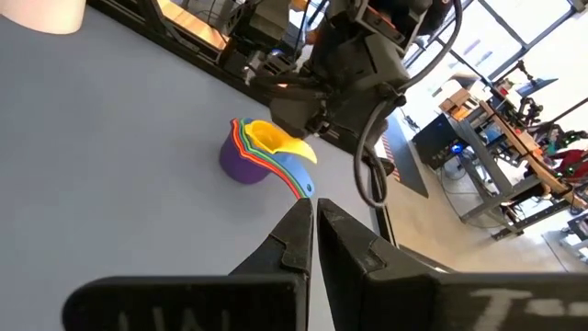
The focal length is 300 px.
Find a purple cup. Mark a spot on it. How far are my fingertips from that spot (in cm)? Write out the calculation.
Where the fingertips would meet: pixel (321, 215), depth ~ 10.9 cm
Purple cup: pixel (240, 168), depth ~ 41.1 cm
Ahead = object depth - fingertip depth = 41.1 - 10.9 = 30.2 cm
Right of the fingertips ~ -8.2 cm
Down from the fingertips ~ -1.3 cm
Straight-line distance = sqrt(ahead**2 + right**2 + down**2) = sqrt(30.2**2 + (-8.2)**2 + (-1.3)**2) = 31.3 cm
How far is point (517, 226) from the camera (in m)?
3.131
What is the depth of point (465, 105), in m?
4.623
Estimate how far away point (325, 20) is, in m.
0.307
